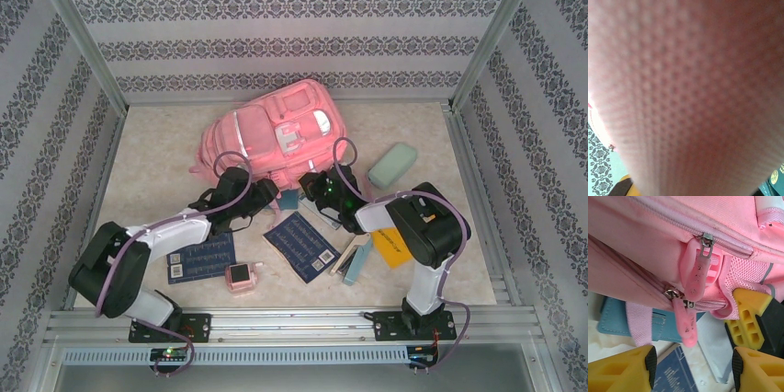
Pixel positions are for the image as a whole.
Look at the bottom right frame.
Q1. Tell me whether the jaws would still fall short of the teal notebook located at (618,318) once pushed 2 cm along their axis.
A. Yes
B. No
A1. A

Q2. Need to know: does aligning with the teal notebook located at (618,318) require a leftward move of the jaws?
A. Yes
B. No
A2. A

